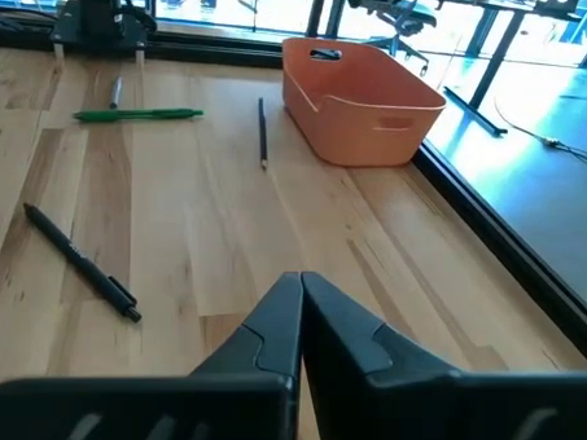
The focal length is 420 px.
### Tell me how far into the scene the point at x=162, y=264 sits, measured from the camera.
12 in

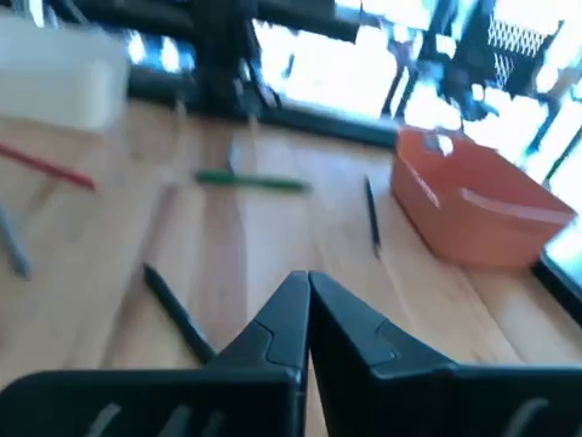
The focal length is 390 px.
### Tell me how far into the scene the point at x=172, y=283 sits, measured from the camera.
11 in

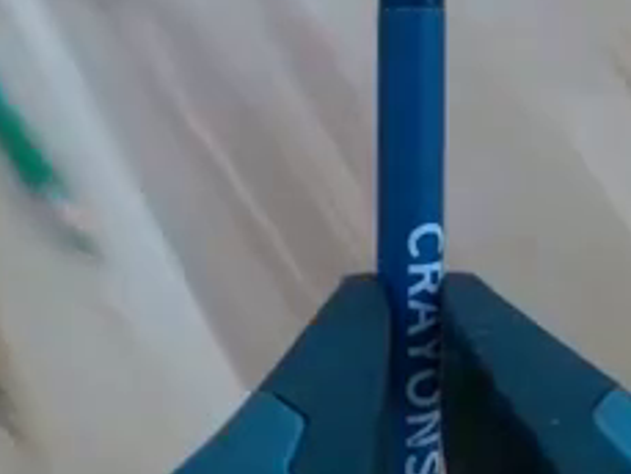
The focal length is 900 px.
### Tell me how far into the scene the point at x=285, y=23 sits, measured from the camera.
8 in

